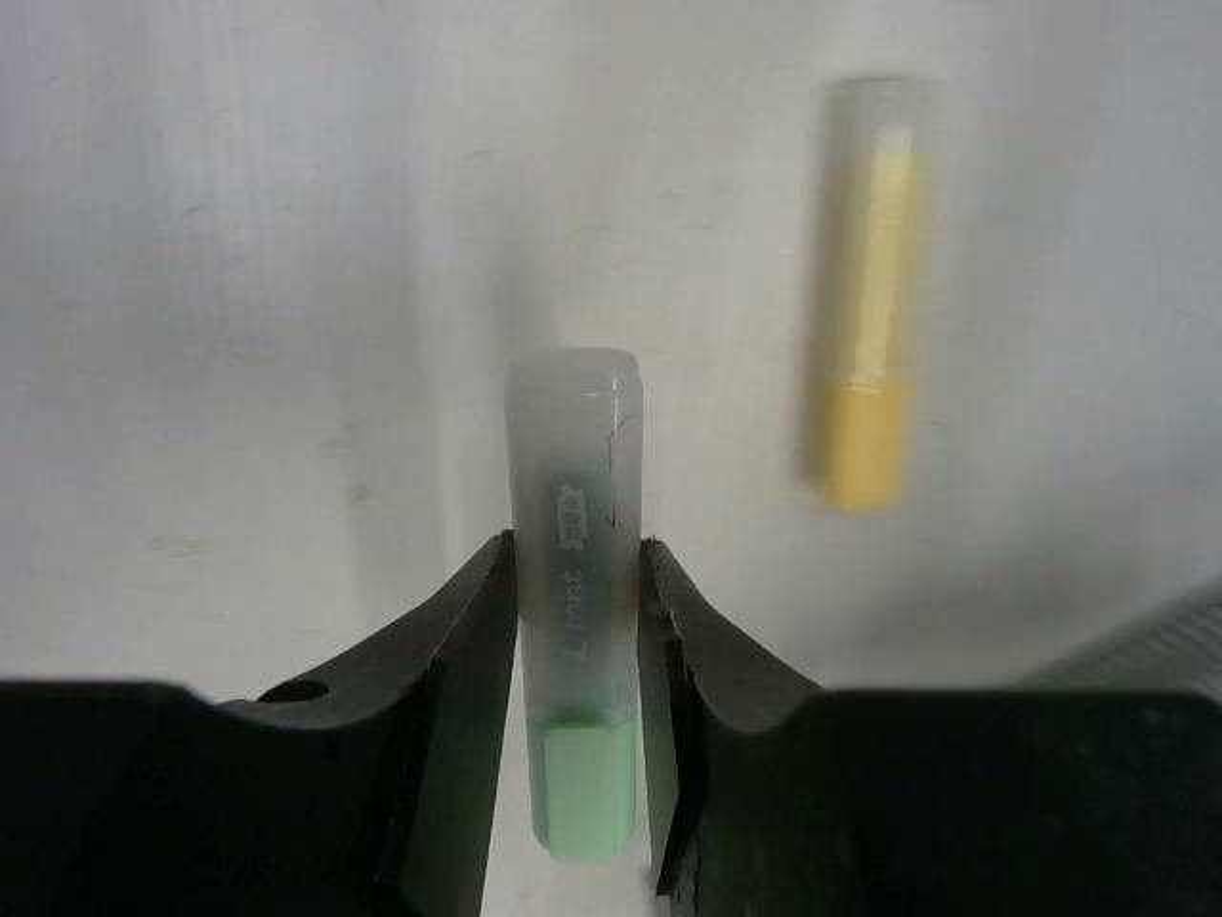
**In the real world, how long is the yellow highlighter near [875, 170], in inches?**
4.6in.

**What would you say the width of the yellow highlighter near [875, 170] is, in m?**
0.024m.

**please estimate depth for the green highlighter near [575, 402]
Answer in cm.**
13.4cm.

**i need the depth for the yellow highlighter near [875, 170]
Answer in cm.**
19.6cm.

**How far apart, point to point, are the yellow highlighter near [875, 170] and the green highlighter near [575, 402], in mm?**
118mm.

